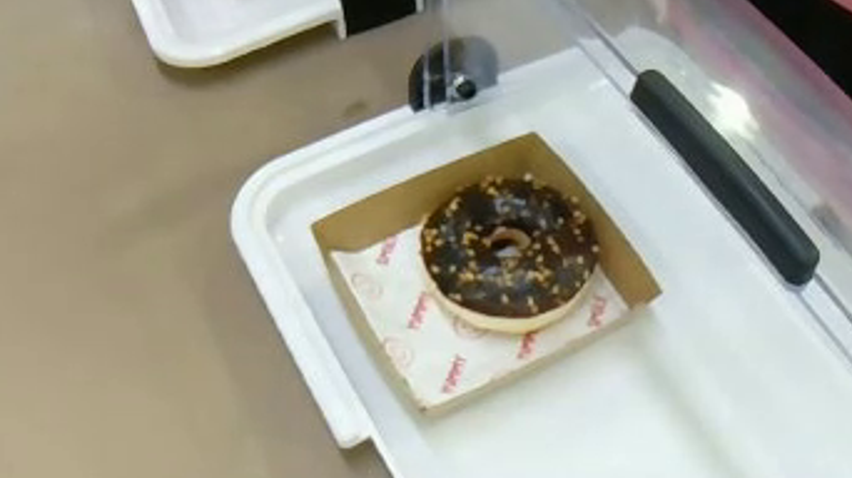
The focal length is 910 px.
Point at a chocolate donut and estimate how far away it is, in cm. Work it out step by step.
Location: (509, 245)
Edges: (436, 291), (585, 216)
Size in pixels = √((585 - 436)² + (291 - 216)²) = 167 px
Physical size ≈ 9.1 cm
Depth = focal length × physical size / size in pixels = 910 × 9.1 / 167 = 49.6 cm
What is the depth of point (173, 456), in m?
0.436
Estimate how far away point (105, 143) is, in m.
0.536
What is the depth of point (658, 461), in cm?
44.7
